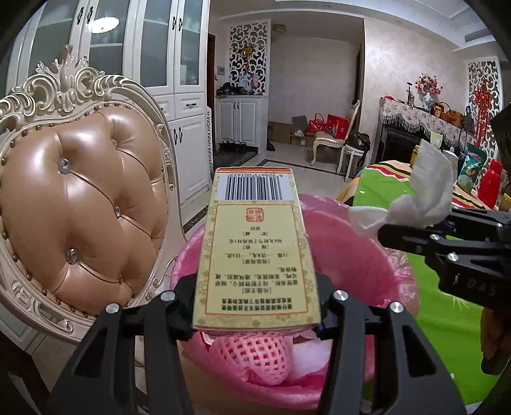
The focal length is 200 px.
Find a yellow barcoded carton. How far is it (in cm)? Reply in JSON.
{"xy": [256, 277], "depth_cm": 7.9}
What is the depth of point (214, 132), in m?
3.12
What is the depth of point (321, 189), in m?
2.19
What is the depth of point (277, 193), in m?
0.11
